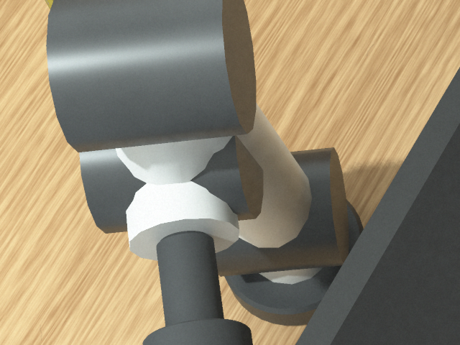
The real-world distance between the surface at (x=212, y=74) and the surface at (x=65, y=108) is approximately 0.3 feet.
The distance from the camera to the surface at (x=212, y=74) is 3.5 feet.
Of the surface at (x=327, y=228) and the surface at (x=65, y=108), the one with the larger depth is the surface at (x=327, y=228).
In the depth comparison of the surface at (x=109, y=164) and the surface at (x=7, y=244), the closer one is the surface at (x=109, y=164).
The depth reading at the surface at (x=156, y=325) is 5.3 feet.
